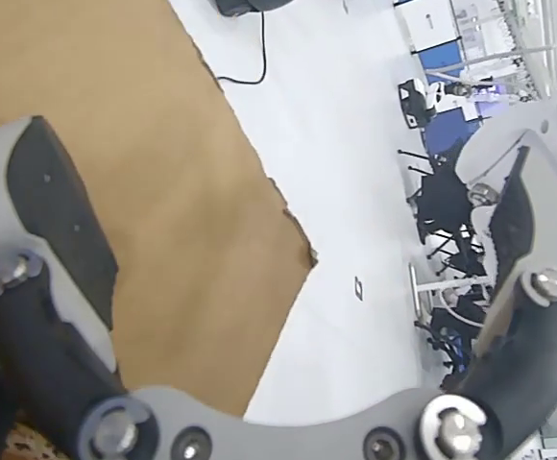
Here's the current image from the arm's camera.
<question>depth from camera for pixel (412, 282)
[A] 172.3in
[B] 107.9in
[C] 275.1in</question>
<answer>A</answer>
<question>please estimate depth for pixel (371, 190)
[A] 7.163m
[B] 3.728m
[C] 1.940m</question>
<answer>B</answer>
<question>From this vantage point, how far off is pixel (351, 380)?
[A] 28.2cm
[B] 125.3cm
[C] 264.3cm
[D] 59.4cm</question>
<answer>C</answer>
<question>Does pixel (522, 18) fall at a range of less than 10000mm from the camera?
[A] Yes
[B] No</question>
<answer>A</answer>
